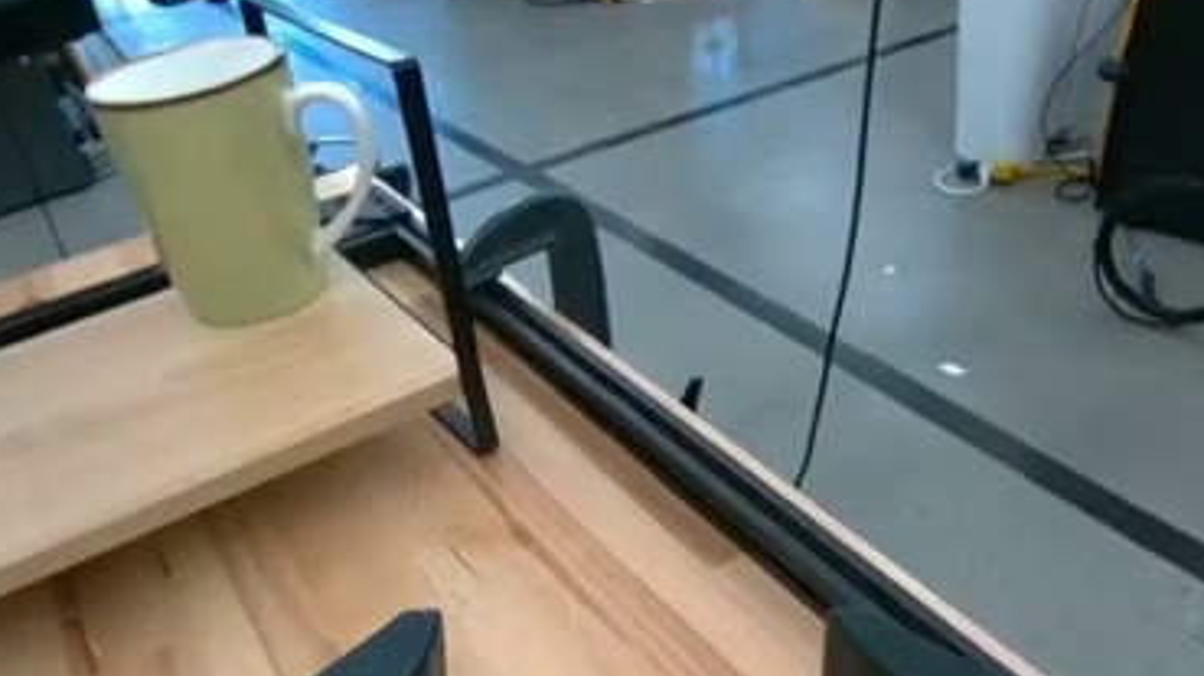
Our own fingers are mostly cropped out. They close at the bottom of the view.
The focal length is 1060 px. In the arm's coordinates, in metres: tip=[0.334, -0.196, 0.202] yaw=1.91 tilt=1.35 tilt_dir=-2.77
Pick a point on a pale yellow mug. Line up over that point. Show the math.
Pale yellow mug: pixel (236, 177)
Where the gripper would land: below the image
Error right in the image ≈ -0.165 m
Error up in the image ≈ 0.395 m
Image right, in the arm's axes = (cos(yaw), sin(yaw)) = (cos(1.91), sin(1.91)) = (-0.333, 0.943)
Image up, in the arm's axes = (-sin(yaw), cos(yaw)) = (-0.943, -0.333)
Move = error right × image right + error up × image up = -0.165 × (-0.333, 0.943) + 0.395 × (-0.943, -0.333) = (-0.318, -0.287) m
Target = tip + move = (0.334, -0.196) + (-0.318, -0.287) = (0.016, -0.483) m
Distance to move = √((-0.318)² + (-0.287)²) = 0.428 m
Lined up to begin with (within 0.02 m)? 0.428 ≥ 0.02, so no
